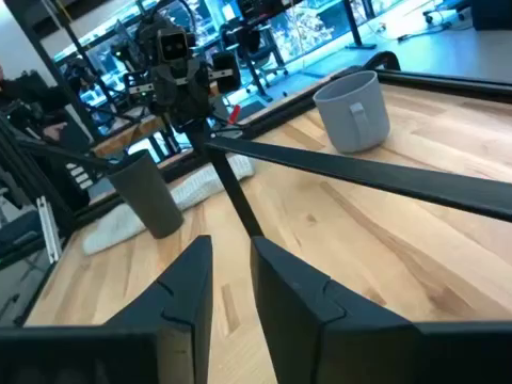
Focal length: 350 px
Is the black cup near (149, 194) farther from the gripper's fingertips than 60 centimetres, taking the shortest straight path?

No

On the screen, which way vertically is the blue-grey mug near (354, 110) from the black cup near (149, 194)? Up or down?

Up

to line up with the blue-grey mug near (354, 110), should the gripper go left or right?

Right

